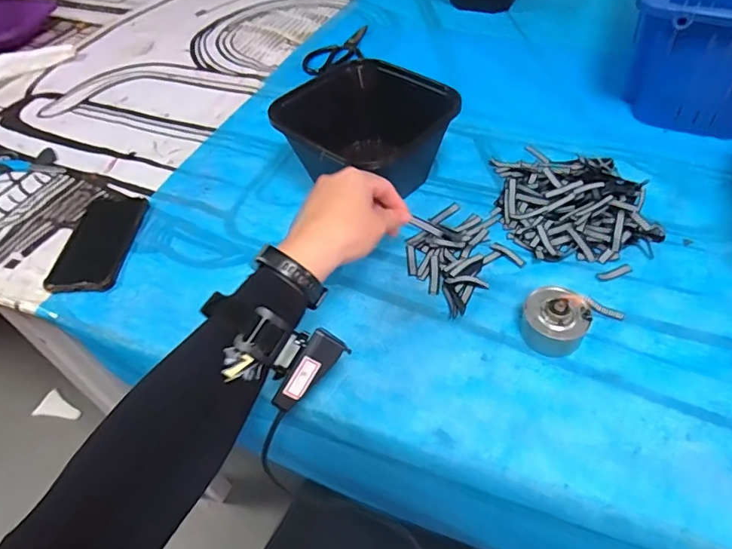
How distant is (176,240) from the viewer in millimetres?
589

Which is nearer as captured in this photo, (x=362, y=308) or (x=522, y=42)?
(x=362, y=308)

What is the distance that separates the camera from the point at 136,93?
85.0cm

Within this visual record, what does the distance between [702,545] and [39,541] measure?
0.45 meters

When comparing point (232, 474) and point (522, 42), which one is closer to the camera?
point (522, 42)

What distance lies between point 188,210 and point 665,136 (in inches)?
25.46

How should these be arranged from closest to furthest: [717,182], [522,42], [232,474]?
[717,182] → [522,42] → [232,474]

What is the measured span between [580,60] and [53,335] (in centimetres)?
89.6

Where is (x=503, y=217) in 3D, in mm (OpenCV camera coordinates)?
(164, -68, 575)

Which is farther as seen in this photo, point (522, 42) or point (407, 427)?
point (522, 42)

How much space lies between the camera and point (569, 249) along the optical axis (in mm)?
532

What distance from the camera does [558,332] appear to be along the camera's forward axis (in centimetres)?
44.2

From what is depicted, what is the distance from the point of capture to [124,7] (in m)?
1.15

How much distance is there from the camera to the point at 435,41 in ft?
2.91

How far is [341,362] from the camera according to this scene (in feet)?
1.52

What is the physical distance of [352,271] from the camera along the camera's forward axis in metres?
0.54

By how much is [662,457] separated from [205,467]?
0.36m

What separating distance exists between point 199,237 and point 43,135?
42.8cm

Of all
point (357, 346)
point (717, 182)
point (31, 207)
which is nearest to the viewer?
point (357, 346)

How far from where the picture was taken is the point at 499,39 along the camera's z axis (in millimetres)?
887

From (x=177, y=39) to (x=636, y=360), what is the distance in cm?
99.8

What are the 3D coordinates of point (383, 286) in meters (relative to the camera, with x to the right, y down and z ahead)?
(0.019, 0.012, 0.525)

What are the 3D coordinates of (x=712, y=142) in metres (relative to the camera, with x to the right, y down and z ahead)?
(0.472, -0.180, 0.635)
